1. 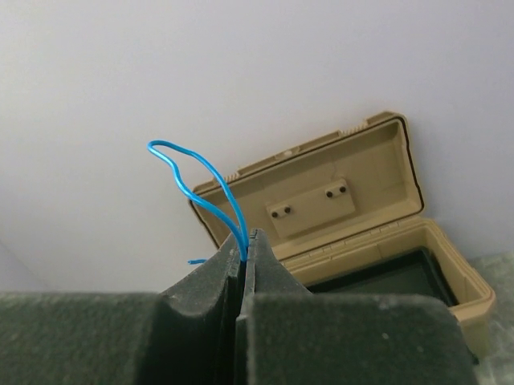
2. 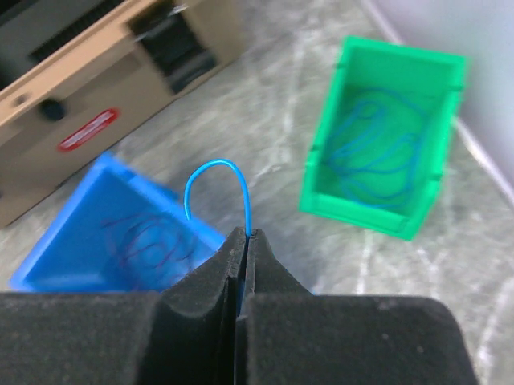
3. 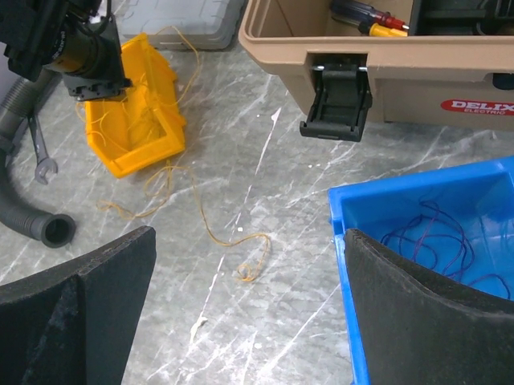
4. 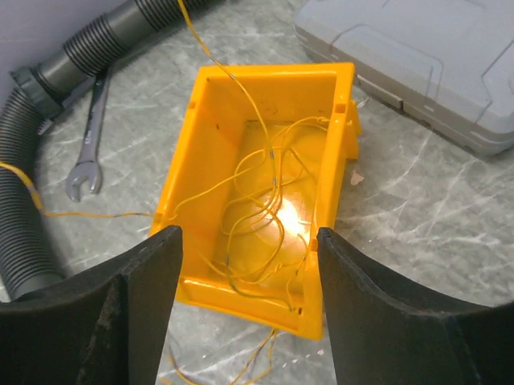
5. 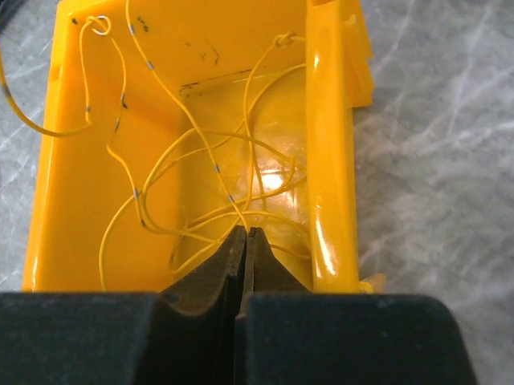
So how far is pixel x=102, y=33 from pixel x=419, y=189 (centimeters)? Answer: 15.3 cm
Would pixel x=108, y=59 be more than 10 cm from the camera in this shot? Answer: yes
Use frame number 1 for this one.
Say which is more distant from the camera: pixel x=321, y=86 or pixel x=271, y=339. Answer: pixel x=321, y=86
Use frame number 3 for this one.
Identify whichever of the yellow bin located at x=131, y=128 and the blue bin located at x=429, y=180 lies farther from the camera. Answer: the yellow bin
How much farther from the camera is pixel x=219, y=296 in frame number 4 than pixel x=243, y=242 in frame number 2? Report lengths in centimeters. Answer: 12.8 cm
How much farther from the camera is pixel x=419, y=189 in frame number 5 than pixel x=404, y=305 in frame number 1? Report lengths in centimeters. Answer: 11.8 cm
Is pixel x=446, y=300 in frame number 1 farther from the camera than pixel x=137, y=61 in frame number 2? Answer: yes
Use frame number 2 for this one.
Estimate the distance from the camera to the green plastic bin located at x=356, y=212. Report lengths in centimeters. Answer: 35.1 cm
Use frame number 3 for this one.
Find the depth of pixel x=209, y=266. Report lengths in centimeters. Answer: 46.0 cm
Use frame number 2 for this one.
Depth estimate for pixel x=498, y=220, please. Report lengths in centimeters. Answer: 36.7 cm
